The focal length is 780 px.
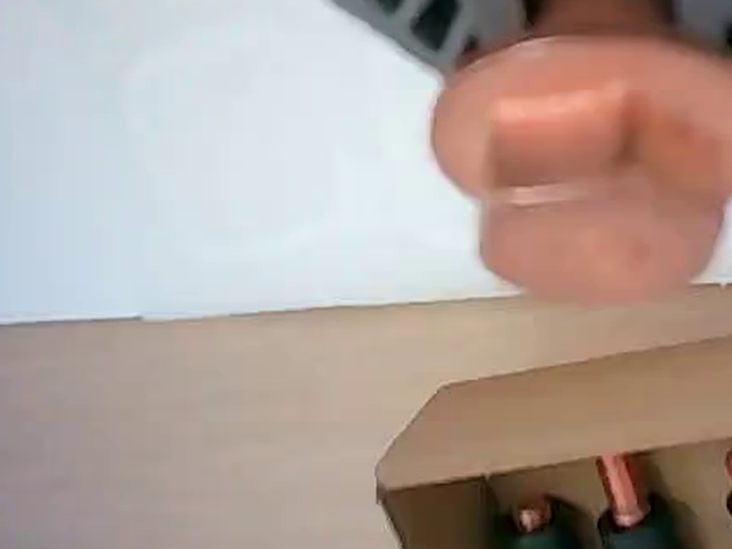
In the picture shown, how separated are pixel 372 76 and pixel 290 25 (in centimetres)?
3.1

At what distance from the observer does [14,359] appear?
0.907 feet

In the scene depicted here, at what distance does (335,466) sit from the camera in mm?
279

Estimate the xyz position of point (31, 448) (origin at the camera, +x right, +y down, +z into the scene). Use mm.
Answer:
(-113, 58, 270)

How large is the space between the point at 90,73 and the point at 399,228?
0.118 meters

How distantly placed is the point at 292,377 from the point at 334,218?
6.1 centimetres

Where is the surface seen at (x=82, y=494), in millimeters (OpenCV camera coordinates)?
(-96, 74, 270)

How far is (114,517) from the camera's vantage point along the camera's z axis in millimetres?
270

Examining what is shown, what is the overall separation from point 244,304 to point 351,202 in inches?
2.15

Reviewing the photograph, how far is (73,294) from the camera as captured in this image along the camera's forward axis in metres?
0.274

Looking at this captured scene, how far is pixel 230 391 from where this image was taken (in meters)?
0.282

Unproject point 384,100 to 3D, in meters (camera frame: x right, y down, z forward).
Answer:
(0.006, -0.056, 0.249)

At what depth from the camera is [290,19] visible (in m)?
0.247

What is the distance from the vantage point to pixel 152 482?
275 millimetres

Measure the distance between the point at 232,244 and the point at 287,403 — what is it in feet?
0.197

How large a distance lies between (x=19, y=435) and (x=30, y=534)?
0.032 m

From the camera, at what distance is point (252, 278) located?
0.275 meters

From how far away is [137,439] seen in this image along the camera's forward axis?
0.277 metres
